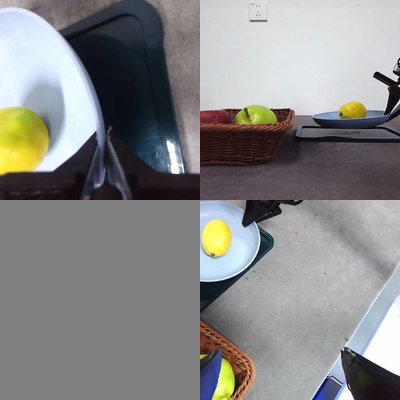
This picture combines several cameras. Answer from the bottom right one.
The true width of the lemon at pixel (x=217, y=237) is 6 cm.
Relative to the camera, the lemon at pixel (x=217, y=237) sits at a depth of 43 cm.
